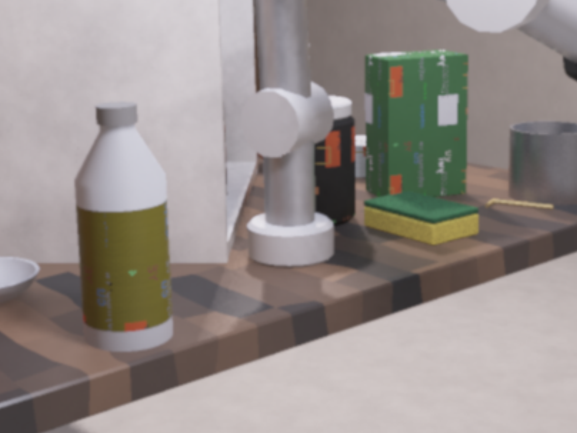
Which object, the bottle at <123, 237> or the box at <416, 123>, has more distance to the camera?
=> the box
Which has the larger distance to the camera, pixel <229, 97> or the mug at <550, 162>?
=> pixel <229, 97>
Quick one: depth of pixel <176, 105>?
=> 927 millimeters
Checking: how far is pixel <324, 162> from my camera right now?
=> 1051 millimeters
